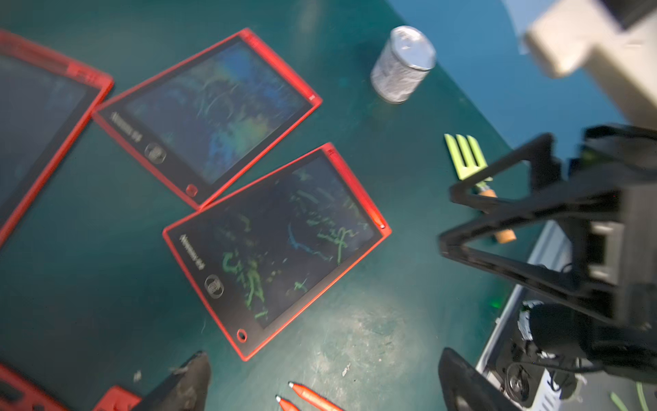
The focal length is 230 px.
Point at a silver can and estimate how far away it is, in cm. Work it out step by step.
Location: (407, 59)
Edge pixels: (383, 49), (421, 81)
Size in the image = √((421 − 383)² + (81 − 49)²) = 50 px
Physical size ≈ 6.9 cm
Distance = focal length × physical size / size in the image = 230 × 6.9 / 50 = 31.7 cm
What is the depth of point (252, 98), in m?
0.292
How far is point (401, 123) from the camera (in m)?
0.363
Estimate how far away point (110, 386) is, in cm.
18.3
